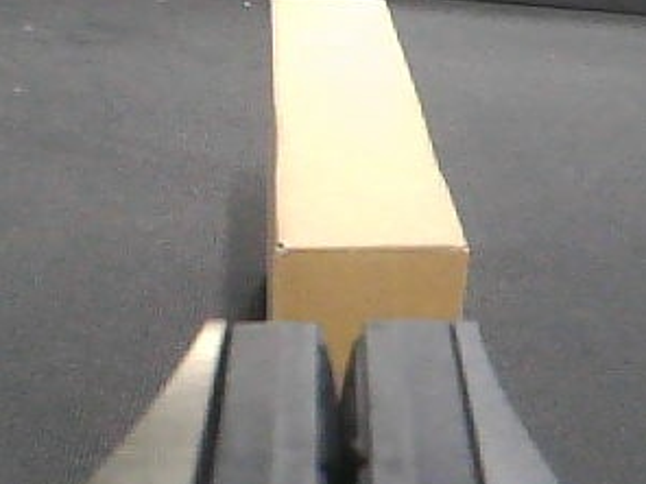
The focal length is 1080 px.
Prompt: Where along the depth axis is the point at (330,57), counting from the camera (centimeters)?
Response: 43.6cm

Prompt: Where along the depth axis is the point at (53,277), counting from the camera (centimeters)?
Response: 54.2cm

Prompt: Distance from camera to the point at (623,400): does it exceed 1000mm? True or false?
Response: False

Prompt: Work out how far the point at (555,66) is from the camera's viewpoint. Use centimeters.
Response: 86.5cm

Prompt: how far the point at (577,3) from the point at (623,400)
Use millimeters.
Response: 595mm

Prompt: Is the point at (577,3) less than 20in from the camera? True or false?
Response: False

